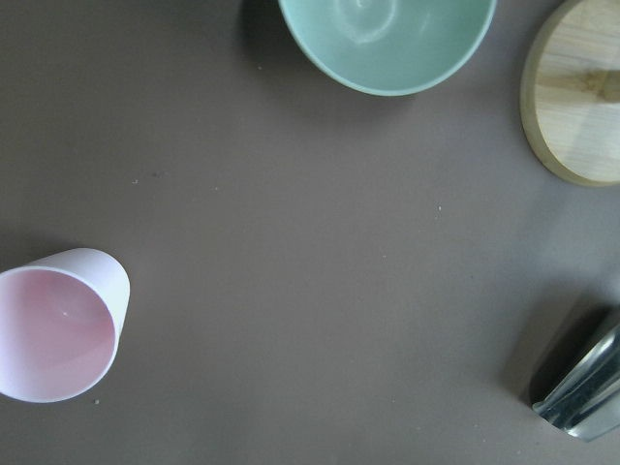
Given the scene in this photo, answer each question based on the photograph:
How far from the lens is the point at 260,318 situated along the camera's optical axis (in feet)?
1.115

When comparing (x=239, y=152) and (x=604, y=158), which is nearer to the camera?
(x=239, y=152)

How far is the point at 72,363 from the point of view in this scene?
28.0cm

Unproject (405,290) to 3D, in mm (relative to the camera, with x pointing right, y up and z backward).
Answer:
(75, -47, -357)

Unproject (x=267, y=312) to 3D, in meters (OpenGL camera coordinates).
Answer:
(-0.033, -0.062, -0.340)

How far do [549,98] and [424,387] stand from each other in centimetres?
24.9

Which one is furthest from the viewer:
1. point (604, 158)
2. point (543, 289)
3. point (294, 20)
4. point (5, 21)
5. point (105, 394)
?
point (543, 289)

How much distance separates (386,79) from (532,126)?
0.453ft

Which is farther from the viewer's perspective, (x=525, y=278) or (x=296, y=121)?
(x=525, y=278)

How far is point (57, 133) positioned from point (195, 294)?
0.141 meters

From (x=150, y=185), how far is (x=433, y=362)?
0.264 m

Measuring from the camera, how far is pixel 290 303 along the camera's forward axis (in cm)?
34.2

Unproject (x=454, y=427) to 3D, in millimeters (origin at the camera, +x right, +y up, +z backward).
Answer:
(126, -172, -392)

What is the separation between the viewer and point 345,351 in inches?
14.10

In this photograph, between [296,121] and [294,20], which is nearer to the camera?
[294,20]

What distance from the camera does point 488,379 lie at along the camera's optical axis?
1.273ft

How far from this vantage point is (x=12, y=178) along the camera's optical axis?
291 mm

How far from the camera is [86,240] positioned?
30.7 cm

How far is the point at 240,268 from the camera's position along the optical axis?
330 millimetres

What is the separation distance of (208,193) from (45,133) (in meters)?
0.110

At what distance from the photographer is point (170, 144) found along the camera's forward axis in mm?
304

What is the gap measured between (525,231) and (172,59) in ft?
0.975

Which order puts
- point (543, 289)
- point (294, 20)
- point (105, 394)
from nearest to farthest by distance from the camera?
point (294, 20) < point (105, 394) < point (543, 289)
